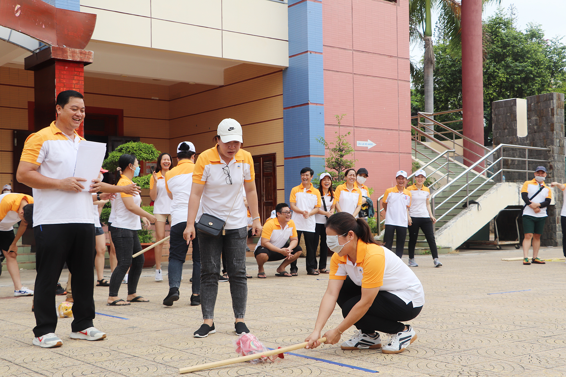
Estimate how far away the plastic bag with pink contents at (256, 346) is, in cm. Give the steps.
Edges: (236, 338), (273, 362)
True span ~ 29.2 cm
Span in pixels = sqrt((273 - 236)**2 + (362 - 338)**2) = 44 px
Focal length ~ 560 px
Distance = focal length * true span / span in pixels = 560 * 29.2 / 44 = 371.6 cm
